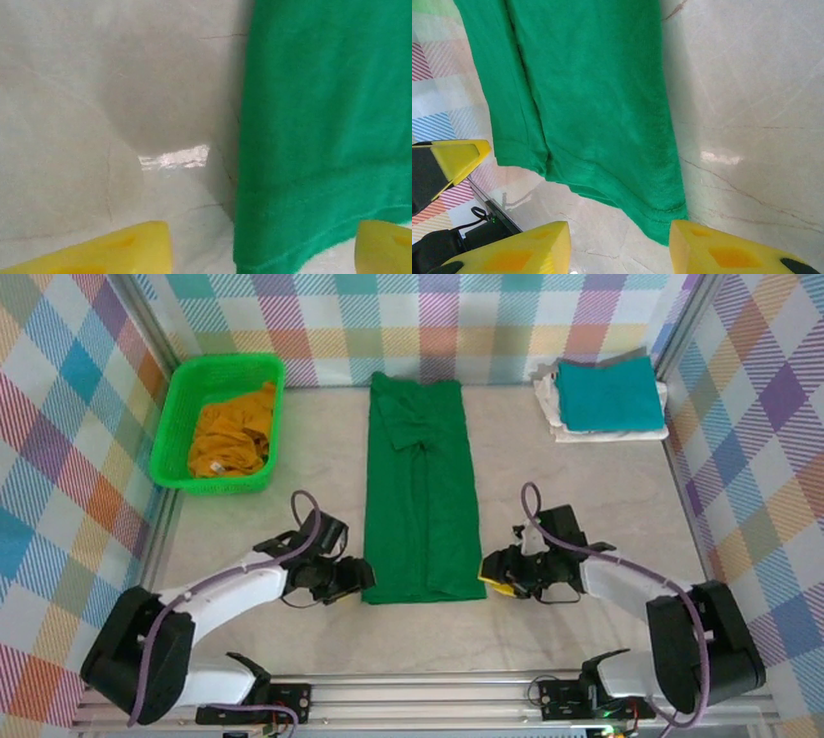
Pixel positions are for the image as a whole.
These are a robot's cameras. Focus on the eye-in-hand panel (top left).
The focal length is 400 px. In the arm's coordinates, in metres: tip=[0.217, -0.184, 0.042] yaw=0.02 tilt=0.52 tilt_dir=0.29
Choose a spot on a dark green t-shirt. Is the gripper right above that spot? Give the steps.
Dark green t-shirt: at (407, 30)
Spot straight below the gripper: (227, 198)
Offset right in the image ~ 0.061 m
Offset up in the image ~ 0.042 m
Image right, in the arm's axes = (cos(yaw), sin(yaw)) = (cos(0.02), sin(0.02)) = (1.000, 0.020)
Image up, in the arm's axes = (-sin(yaw), cos(yaw)) = (-0.020, 1.000)
Move = offset right * image right + offset up * image up = 0.061 * (1.000, 0.020) + 0.042 * (-0.020, 1.000) = (0.060, 0.043) m
Target = tip + move = (0.217, -0.184) + (0.060, 0.043) = (0.277, -0.141) m
Distance to move = sqrt(0.060**2 + 0.043**2) = 0.074 m
Lined up (within 0.02 m)? 0.074 >= 0.02, so no
